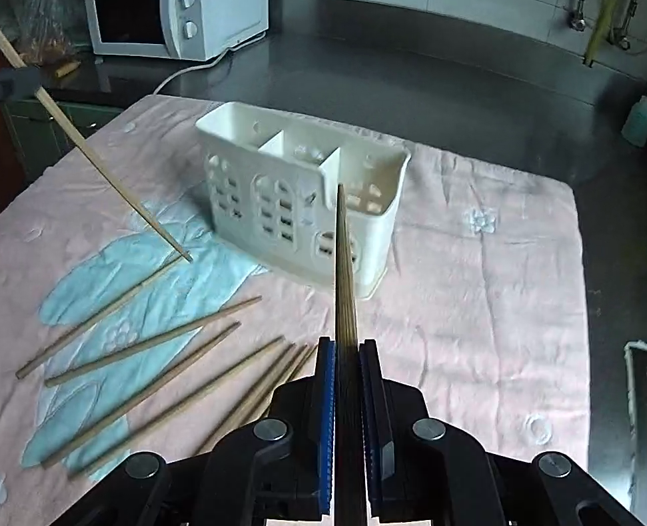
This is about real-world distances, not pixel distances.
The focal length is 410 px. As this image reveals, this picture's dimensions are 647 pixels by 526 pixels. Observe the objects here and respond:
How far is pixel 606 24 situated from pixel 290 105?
82.4 centimetres

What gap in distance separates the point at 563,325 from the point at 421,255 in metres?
0.179

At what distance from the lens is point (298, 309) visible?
0.394 meters

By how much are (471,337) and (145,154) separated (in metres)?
0.518

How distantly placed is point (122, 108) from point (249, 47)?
0.369 m

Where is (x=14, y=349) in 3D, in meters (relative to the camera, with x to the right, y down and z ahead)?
(-0.330, 0.094, 0.340)

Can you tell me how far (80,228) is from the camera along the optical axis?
1.514ft

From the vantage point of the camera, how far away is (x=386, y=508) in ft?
0.202

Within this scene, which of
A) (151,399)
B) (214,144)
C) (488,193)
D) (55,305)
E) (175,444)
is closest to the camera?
(175,444)

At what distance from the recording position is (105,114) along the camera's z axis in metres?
0.835

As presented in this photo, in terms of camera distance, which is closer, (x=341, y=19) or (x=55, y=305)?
(x=55, y=305)

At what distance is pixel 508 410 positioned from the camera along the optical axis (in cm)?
32.3

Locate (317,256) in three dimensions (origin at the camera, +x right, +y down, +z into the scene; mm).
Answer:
(-6, -6, 385)

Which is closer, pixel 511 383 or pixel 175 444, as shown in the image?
pixel 175 444

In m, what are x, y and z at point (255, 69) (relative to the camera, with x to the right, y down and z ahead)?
(-0.155, -0.429, 0.836)

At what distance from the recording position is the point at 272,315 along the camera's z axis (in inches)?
15.39

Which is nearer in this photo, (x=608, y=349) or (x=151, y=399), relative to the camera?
(x=151, y=399)

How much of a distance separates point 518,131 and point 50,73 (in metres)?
1.238

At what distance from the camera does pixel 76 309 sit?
383 millimetres

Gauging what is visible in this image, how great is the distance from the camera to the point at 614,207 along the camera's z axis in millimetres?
563

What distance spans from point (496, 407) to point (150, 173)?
523 millimetres

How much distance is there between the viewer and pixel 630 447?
300mm

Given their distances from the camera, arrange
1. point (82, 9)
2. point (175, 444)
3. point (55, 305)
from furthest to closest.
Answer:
point (82, 9), point (55, 305), point (175, 444)
